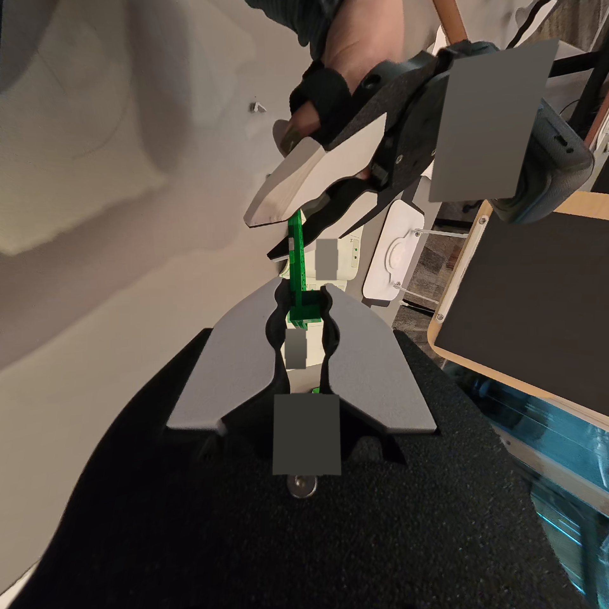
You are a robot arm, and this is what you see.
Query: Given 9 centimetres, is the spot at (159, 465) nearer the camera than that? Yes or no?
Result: yes
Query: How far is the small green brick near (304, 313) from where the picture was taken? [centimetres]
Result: Close to 13.1 centimetres.
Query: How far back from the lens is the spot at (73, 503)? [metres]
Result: I'd say 0.049 metres.
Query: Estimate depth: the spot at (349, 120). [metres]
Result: 0.123 metres or so.
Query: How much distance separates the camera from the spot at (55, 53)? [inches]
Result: Estimated at 8.1 inches.
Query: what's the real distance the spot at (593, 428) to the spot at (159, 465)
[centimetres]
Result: approx 441.6 centimetres
